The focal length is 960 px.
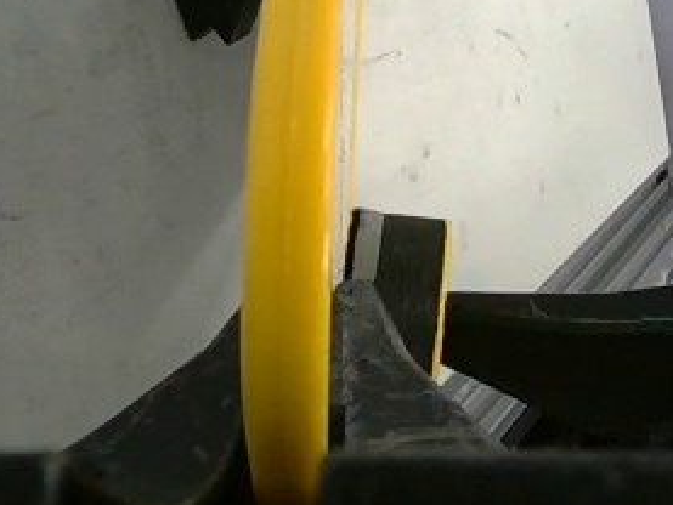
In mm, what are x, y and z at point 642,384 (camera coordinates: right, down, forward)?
(61, 26, 189)

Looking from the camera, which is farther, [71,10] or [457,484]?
[71,10]

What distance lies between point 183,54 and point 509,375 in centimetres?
17.5

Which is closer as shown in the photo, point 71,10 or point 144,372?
point 71,10

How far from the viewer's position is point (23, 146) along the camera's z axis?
0.891ft

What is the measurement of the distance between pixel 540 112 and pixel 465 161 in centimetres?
9.1

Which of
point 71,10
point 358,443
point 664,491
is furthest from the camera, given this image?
point 71,10

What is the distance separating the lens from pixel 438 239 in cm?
16.5

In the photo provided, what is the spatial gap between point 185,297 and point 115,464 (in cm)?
24.8

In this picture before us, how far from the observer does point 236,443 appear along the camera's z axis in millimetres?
84

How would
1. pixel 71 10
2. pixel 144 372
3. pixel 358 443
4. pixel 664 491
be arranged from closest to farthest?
pixel 664 491 → pixel 358 443 → pixel 71 10 → pixel 144 372

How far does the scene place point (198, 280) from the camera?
0.328 m

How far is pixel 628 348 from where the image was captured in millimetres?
180

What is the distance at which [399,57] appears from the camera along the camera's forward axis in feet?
1.391

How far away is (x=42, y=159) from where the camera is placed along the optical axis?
0.277 metres

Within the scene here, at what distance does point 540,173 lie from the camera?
538 millimetres

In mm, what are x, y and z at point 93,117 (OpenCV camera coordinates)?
(-74, -41, 291)

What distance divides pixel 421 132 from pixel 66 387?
8.45 inches

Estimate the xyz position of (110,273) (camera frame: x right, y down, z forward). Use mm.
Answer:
(-70, 6, 298)

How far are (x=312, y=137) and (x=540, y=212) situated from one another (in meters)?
0.487

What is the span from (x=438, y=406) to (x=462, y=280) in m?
0.380

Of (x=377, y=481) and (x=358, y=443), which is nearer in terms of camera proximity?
(x=377, y=481)

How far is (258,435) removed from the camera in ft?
0.249
